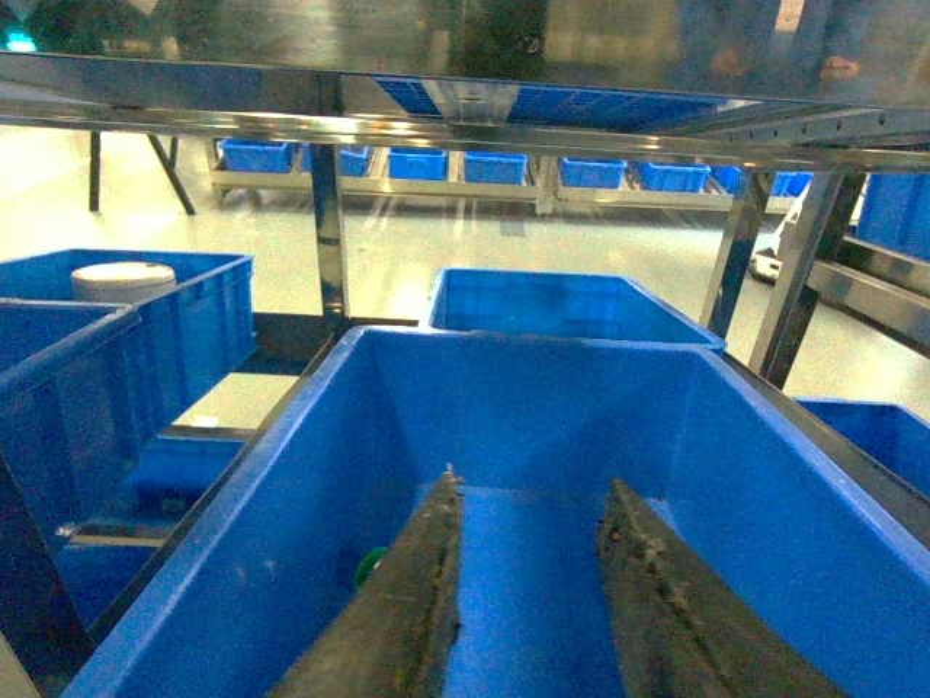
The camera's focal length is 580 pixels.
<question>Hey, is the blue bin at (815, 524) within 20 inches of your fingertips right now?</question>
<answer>yes</answer>
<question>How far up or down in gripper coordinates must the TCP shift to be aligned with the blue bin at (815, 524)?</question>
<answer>down 7.5 inches</answer>
